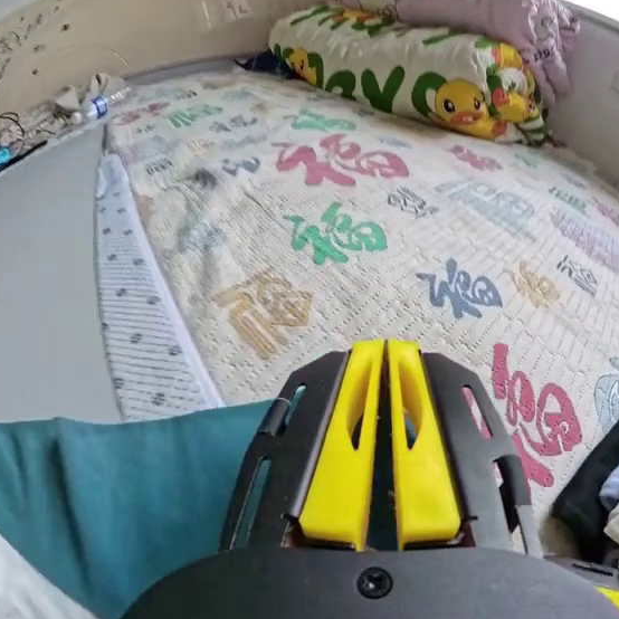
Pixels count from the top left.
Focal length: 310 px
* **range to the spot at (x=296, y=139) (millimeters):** 653
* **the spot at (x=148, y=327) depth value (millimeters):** 312
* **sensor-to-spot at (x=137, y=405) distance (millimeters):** 255
